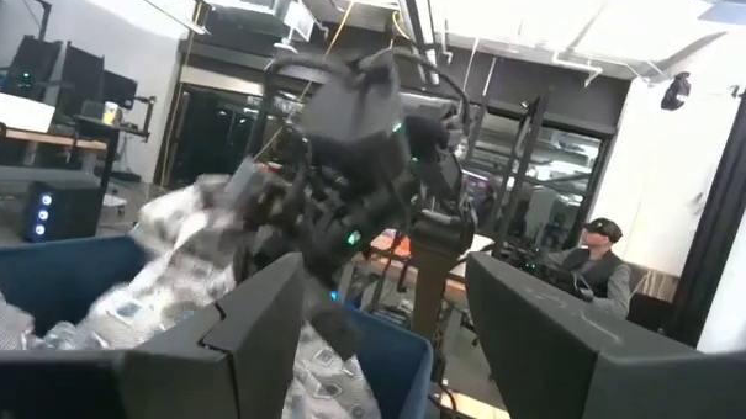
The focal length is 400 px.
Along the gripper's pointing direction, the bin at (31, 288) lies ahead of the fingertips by twenty-three centimetres.
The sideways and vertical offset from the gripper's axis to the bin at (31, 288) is thirty-two centimetres to the left and fifteen centimetres down.
